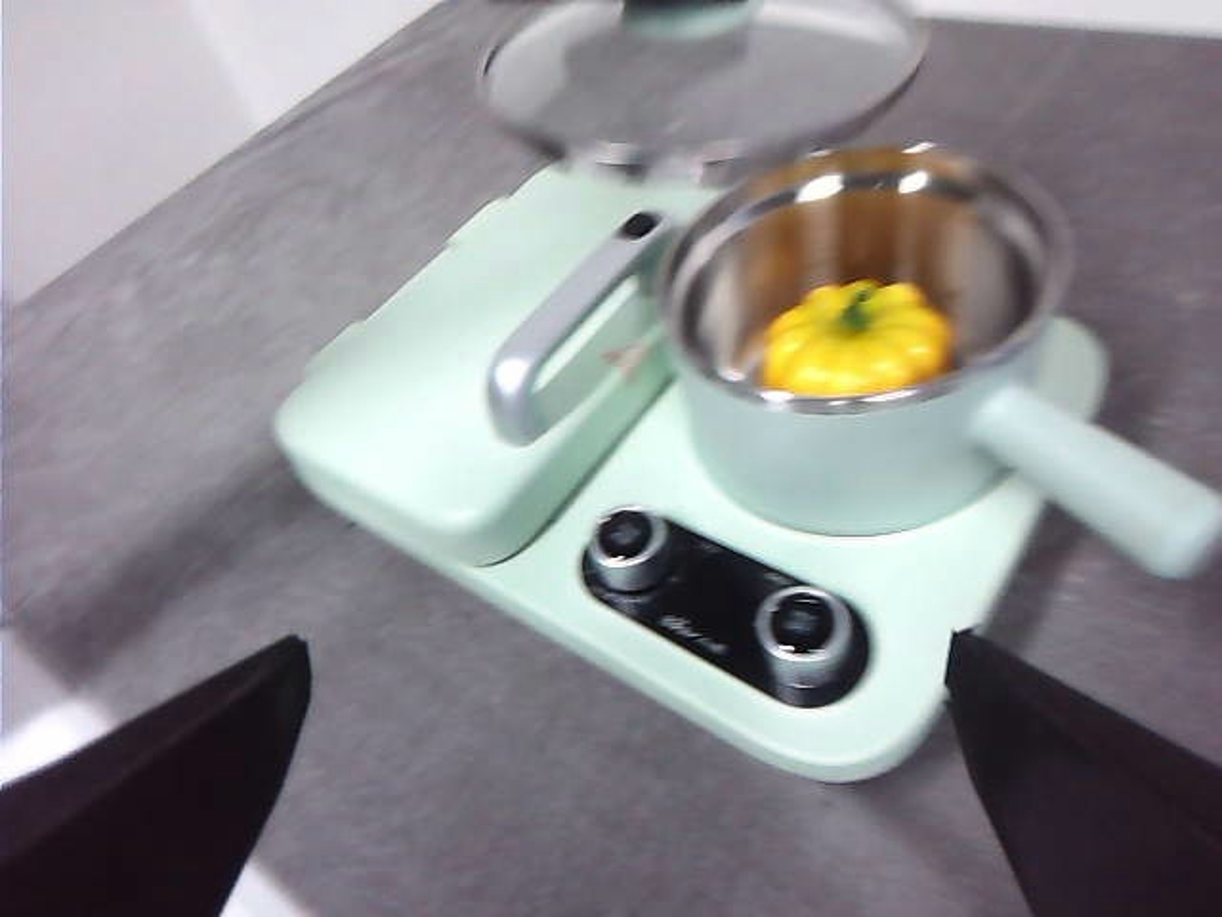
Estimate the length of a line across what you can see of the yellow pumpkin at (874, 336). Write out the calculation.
True span ≈ 7.9 cm
Edge pixels: (762, 344), (951, 332)
Span in pixels = √((951 - 762)² + (344 - 332)²) = 189 px
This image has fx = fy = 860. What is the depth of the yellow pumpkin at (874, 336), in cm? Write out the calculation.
Depth = focal length · true span / span in pixels = 860 · 7.9 / 189 = 35.9 cm
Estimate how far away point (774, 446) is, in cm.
33.4
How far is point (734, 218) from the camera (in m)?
0.38
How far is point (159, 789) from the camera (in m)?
0.09
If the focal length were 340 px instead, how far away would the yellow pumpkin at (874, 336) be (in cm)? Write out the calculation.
Depth = focal length · true span / span in pixels = 340 · 7.9 / 189 = 14.2 cm
